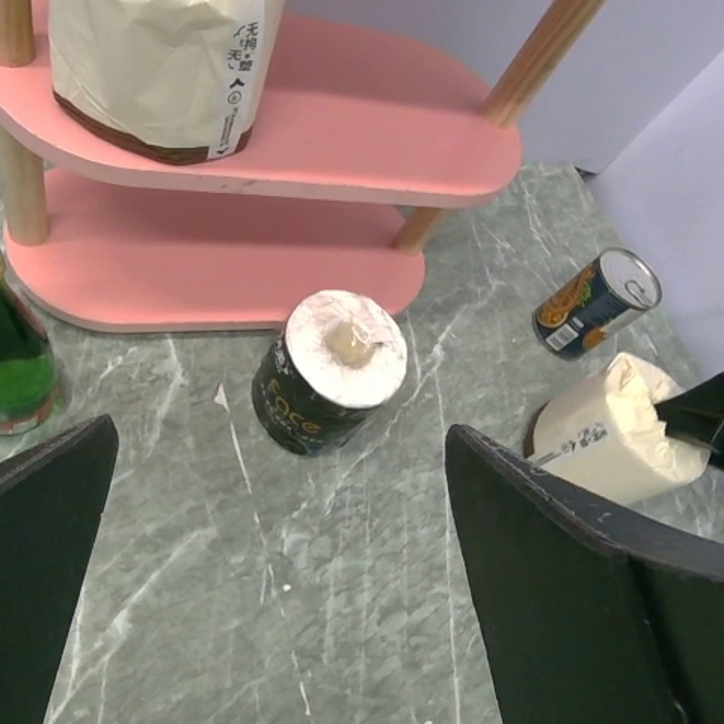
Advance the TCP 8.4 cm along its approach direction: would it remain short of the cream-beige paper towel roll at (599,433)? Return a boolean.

True

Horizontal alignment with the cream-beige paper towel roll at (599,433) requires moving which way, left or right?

Right

